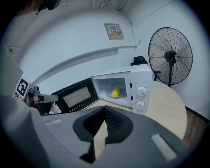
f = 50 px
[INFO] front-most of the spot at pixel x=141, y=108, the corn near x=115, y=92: The spot at pixel x=141, y=108
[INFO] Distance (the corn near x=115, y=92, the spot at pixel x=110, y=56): 1161 mm
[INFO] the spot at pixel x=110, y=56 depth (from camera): 1229 mm
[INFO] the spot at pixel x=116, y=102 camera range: 363 mm
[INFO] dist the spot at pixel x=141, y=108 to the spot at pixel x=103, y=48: 1241 mm
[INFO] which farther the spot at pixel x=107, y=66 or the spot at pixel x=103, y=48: The spot at pixel x=107, y=66
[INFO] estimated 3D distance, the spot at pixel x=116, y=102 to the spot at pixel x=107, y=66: 1071 mm
